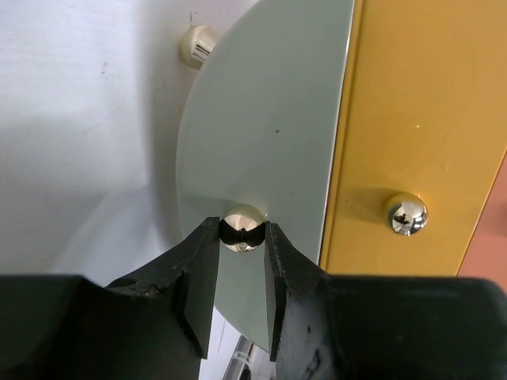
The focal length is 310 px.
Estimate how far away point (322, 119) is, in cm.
12.6
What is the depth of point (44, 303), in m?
0.03
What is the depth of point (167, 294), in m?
0.06
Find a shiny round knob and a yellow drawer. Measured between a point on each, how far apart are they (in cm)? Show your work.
Shiny round knob: at (405, 211), depth: about 15.9 cm
Yellow drawer: at (423, 122), depth: about 14.9 cm
Gap across the image: about 4.4 cm
Depth gap = 15.9 - 14.9 = 1.0 cm
Straight-line distance = sqrt(gap across the image^2 + depth gap^2) = sqrt(4.4^2 + 1.0^2) = 4.5 cm
